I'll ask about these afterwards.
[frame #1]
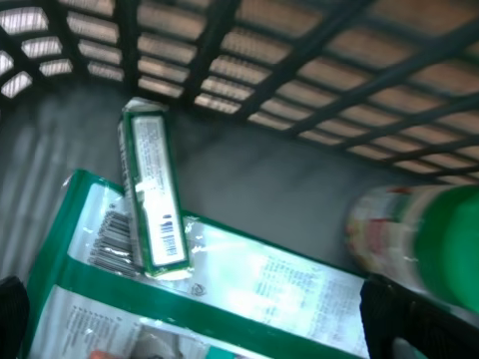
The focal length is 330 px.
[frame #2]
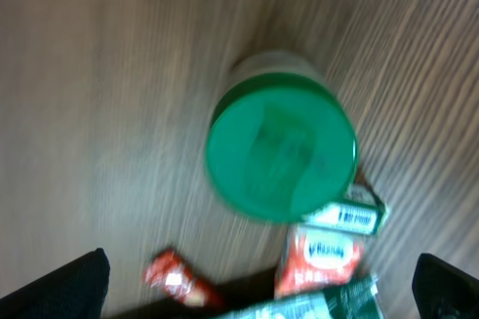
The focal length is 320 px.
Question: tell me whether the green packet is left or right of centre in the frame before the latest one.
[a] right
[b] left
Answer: b

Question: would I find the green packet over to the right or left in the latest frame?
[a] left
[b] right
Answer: b

